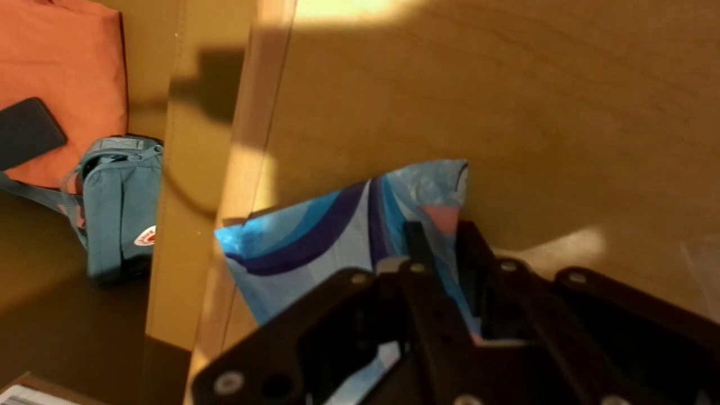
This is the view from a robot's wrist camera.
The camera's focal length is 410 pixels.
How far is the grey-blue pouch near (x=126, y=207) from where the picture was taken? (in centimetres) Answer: 49.5 cm
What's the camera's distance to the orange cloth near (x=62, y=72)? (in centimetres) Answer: 49.8 cm
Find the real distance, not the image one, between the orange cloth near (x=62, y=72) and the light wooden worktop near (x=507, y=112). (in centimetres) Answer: 55.4 cm
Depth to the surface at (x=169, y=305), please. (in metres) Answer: 0.343 m
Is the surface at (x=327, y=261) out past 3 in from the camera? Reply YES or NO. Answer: YES
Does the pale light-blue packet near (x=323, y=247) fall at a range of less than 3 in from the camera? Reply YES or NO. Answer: NO
